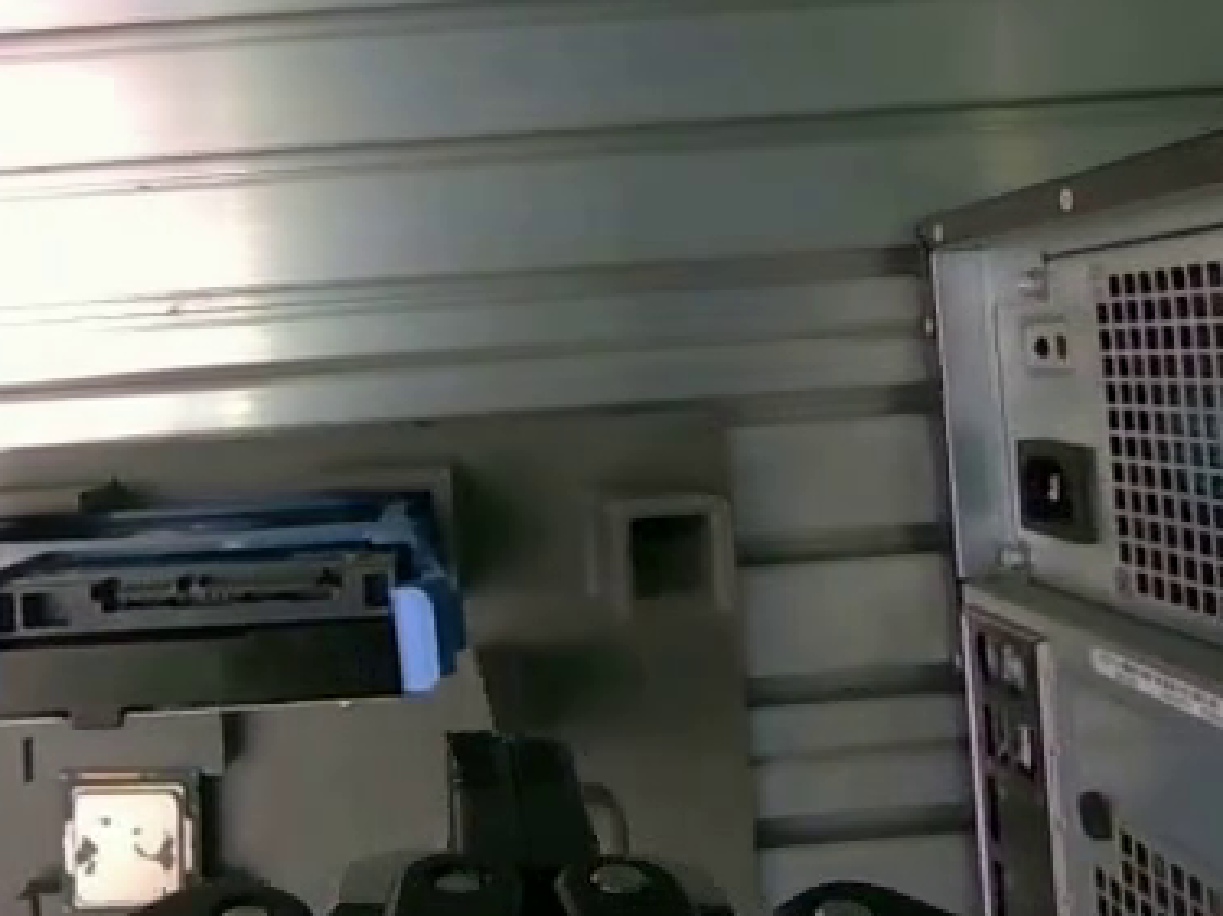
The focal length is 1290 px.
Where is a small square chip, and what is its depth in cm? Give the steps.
Pixel: (128, 842)
Opposite edges: (63, 842), (200, 842)
Apparent span = 200 - 63 = 137 px
Physical span ≈ 3.6 cm
Depth = focal length * physical span / apparent span = 1290 * 3.6 / 137 = 33.9 cm
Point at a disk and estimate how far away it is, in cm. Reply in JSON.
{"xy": [119, 630], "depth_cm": 21.0}
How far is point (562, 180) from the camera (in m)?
0.370
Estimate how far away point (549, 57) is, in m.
0.371
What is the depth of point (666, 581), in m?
0.345
